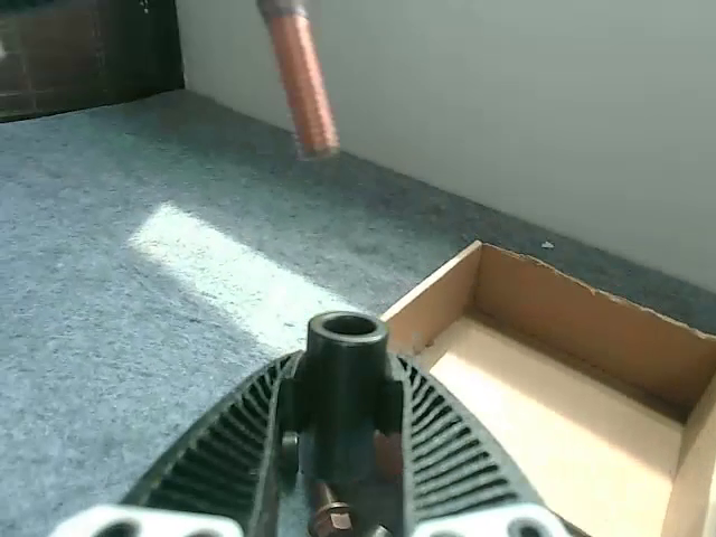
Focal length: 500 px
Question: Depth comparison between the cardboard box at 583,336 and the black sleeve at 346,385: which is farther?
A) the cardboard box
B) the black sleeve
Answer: A)

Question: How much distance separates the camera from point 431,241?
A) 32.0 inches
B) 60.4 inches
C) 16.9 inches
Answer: C)

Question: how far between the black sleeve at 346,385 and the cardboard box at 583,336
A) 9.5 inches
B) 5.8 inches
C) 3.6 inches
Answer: A)

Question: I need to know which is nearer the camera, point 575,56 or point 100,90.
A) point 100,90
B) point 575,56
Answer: B)

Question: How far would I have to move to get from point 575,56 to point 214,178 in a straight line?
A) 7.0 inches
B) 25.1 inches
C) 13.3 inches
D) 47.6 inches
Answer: C)

